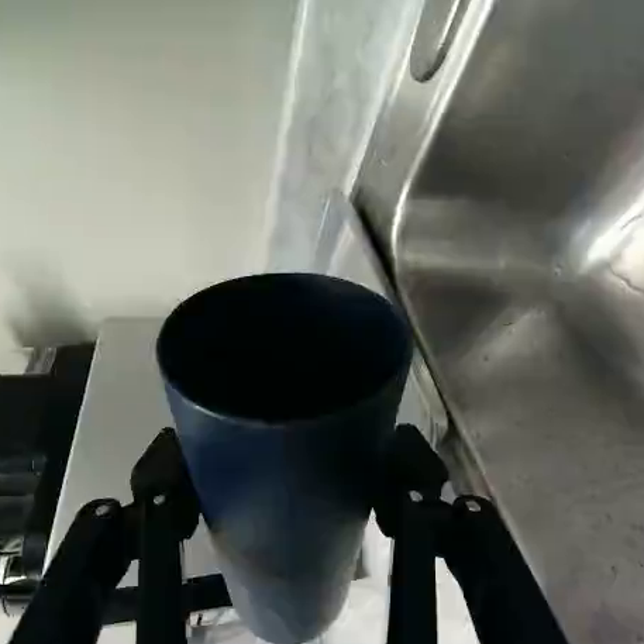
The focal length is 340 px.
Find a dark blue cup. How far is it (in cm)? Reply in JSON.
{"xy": [286, 367], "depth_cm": 16.7}
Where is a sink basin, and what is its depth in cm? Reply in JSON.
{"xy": [540, 189], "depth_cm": 30.0}
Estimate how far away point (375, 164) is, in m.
0.353
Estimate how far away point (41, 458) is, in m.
0.392
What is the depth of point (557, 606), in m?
0.174
